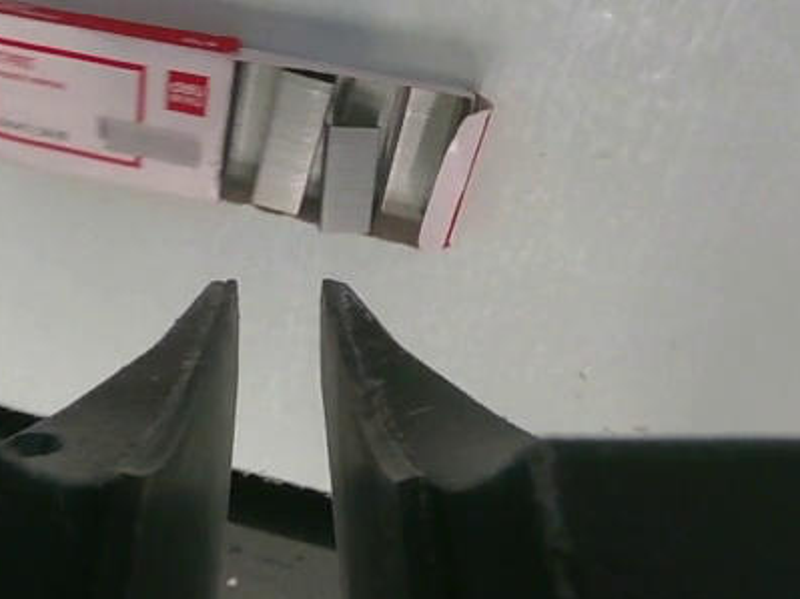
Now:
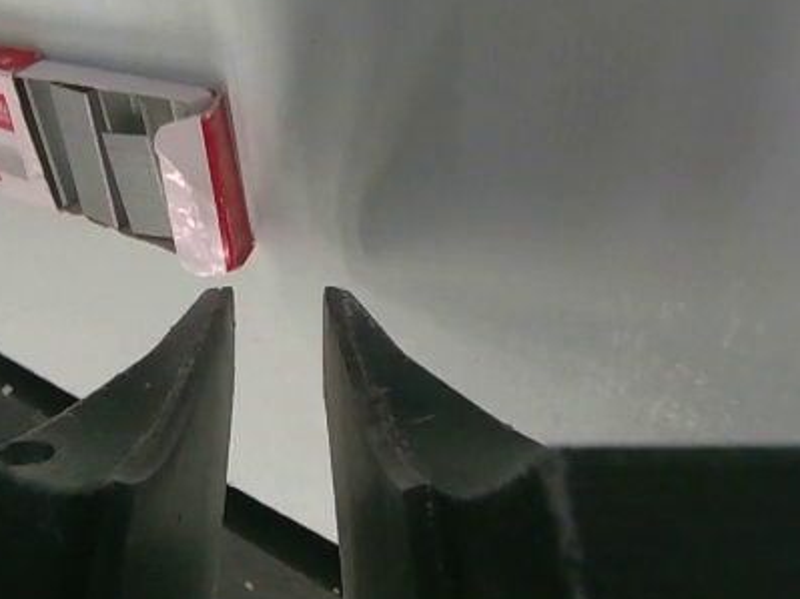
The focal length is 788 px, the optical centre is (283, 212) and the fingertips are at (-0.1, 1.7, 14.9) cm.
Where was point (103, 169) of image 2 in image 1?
[310, 160]
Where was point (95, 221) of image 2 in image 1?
[271, 211]
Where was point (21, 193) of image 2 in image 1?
[167, 182]
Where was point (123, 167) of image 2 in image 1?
[343, 159]
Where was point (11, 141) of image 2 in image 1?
[191, 126]
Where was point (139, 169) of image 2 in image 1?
[362, 162]
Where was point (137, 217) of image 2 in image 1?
[334, 209]
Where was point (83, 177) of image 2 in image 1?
[276, 167]
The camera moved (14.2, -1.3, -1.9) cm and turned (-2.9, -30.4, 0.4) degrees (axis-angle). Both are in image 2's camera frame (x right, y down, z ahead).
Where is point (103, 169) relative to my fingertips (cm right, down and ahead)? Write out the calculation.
Same point in image 1: (310, 160)
Lens distortion: small
Corrected for the turn = (310, 160) rotated by (2.9, 30.4, -0.4) degrees = (783, 104)
Shift in x = 783 − 103 = 680 px
Pixels from centre = 783 − 283 = 500 px
Depth = (focal length × move right − pixels from centre × move ahead) / shift = (788 × 14.2 − 500 × (-1.9)) / 680 = (11189.6 − (-950)) / 680 = 12139.6 / 680 = 17.9 cm
Right of the camera = (x − centre x) × depth / focal length = (103 − 283) × 17.9 / 788 = -4.1 cm
Down from the camera = (y − centre y) × depth / focal length = (169 − 212) × 17.9 / 788 = -1.0 cm
From the fingertips = (right, down, depth) − fingertips = (-4.1, -1.0, 17.9) − (-0.1, 1.7, 14.9) = (-4.0, -2.7, 3.0) cm
Would the fingertips close on that exact spot? no
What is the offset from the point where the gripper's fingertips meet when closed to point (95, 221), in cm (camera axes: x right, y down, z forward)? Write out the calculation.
Same point in image 1: (271, 211)
Lens distortion: small
Corrected for the turn = (271, 211) rotated by (2.9, 30.4, -0.4) degrees = (730, 165)
Shift in x = 730 − 95 = 635 px
Pixels from centre = 730 − 283 = 447 px
Depth = (focal length × move right − pixels from centre × move ahead) / shift = (788 × 14.2 − 447 × (-1.9)) / 635 = (11189.6 − (-849.3)) / 635 = 12038.9 / 635 = 19.0 cm
Right of the camera = (x − centre x) × depth / focal length = (95 − 283) × 19.0 / 788 = -4.5 cm
Down from the camera = (y − centre y) × depth / focal length = (221 − 212) × 19.0 / 788 = 0.2 cm
From the fingertips = (right, down, depth) − fingertips = (-4.5, 0.2, 19.0) − (-0.1, 1.7, 14.9) = (-4.4, -1.5, 4.1) cm
Would the fingertips close on that exact spot? no
